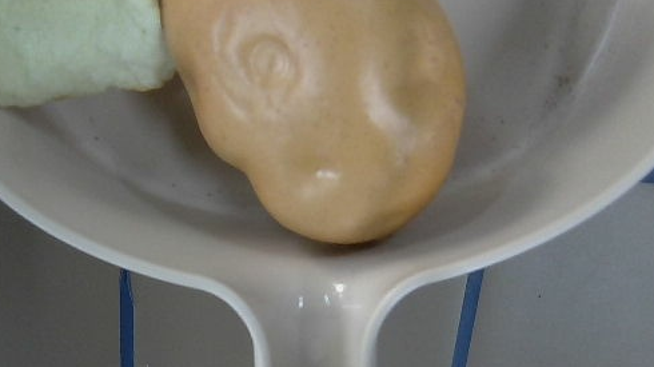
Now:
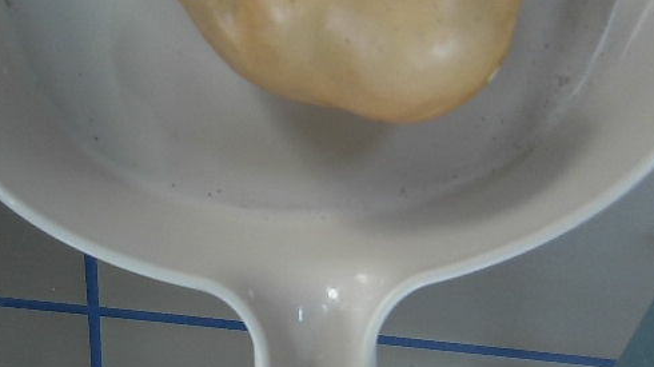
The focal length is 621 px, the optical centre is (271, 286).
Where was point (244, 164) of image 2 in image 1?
hidden
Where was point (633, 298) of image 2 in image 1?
out of view
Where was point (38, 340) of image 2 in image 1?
out of view
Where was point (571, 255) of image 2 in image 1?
out of view
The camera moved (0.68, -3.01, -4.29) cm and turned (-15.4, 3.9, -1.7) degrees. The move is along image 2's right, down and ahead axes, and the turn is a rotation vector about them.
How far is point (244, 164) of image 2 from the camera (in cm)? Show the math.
Match in image 1: hidden, so can't triangulate
Depth ≈ 22.1 cm
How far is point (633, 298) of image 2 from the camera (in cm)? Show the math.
Match in image 1: out of view, so can't triangulate
Depth ≈ 52.0 cm
